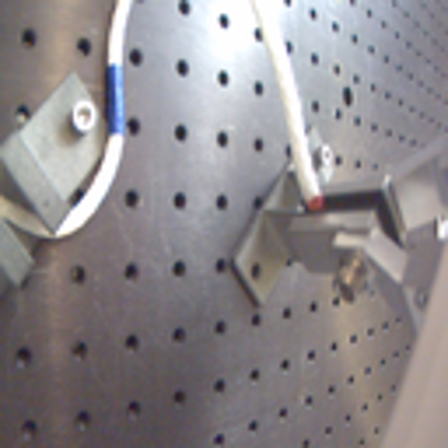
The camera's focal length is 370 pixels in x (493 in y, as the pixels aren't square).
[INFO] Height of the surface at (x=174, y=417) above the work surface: 0 in
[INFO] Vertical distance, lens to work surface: 6 in
